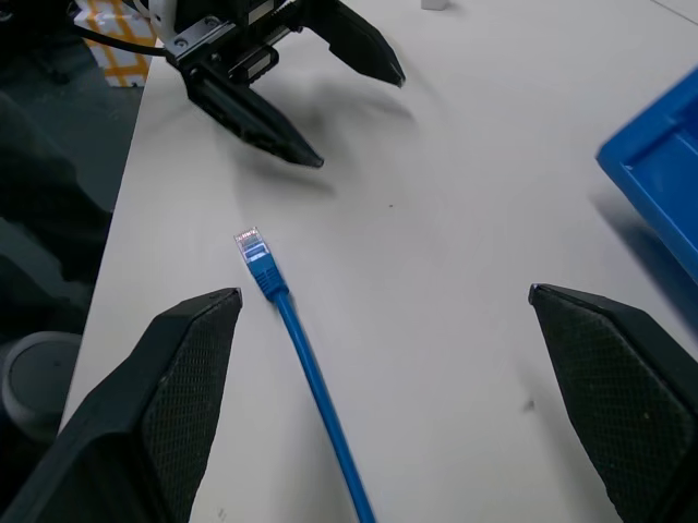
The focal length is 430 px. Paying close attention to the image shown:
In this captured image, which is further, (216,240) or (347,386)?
(216,240)

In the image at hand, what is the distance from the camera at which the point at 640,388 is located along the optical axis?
0.066m

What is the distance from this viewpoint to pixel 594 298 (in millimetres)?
86

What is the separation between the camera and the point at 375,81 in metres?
0.282

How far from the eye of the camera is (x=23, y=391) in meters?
0.288

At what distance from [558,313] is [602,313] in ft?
0.045

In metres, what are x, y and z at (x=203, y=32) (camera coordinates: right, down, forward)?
(-0.067, -0.109, 0.198)

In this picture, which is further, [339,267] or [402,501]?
[339,267]

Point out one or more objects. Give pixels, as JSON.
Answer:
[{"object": "cable", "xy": [310, 375]}]

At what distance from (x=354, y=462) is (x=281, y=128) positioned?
145 mm

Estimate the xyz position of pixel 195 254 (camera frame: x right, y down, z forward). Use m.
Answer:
(-0.073, -0.005, 0.207)

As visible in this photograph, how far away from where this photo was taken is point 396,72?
0.779ft

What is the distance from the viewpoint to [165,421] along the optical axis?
0.063m

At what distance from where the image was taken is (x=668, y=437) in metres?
0.060

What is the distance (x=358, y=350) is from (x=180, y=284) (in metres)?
0.090

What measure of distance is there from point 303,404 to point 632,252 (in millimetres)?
151

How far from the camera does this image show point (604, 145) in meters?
0.178
